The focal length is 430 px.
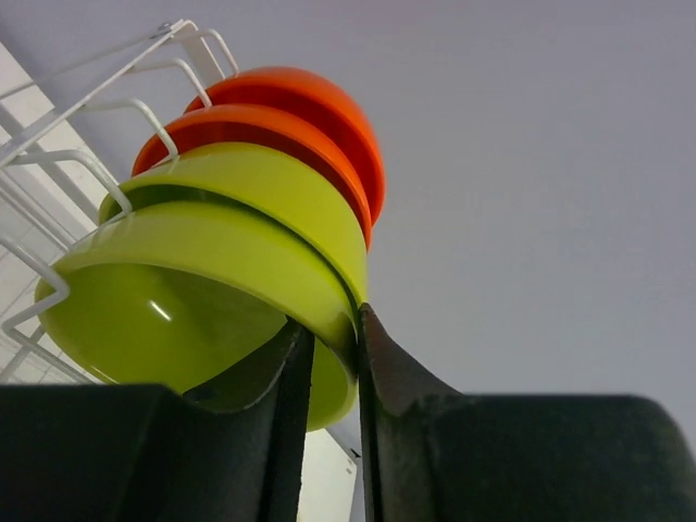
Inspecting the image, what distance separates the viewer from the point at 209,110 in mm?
166

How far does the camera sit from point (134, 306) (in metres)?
0.17

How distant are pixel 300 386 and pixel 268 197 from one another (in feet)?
0.24

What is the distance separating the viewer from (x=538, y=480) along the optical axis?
0.03 meters

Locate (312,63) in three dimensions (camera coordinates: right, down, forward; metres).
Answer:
(-0.035, -0.165, 0.346)

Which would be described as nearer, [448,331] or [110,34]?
[110,34]

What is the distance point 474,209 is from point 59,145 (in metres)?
0.40

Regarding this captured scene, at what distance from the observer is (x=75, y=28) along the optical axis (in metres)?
0.36

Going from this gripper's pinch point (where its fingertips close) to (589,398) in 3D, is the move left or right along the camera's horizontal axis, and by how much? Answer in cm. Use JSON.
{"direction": "right", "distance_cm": 2.8}

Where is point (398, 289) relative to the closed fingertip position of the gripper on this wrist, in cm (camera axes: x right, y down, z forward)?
(6.2, 0.7, 38.0)

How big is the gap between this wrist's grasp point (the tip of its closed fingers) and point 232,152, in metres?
0.07

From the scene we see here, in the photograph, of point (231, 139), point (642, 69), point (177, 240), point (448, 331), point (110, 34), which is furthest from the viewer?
point (448, 331)

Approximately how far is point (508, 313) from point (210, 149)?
1.494 ft

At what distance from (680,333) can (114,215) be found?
599 millimetres

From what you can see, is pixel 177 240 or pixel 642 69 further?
pixel 642 69

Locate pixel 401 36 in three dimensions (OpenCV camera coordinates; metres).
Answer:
(0.036, -0.174, 0.320)

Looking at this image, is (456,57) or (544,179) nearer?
(456,57)

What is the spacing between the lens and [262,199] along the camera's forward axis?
13.4cm

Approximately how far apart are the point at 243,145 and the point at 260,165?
0.02 meters

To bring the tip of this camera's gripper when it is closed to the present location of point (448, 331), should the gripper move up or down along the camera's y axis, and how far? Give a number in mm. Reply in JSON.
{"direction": "down", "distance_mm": 66}

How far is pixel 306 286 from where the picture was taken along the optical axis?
12.9 cm

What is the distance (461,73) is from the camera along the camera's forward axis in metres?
0.33

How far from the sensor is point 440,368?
63.8 cm

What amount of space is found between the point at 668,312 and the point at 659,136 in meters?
0.24

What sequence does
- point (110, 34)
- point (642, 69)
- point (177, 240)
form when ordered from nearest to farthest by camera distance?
point (177, 240) → point (642, 69) → point (110, 34)

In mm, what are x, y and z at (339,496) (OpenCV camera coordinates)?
(-30, 456, 828)

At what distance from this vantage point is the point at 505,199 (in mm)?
410
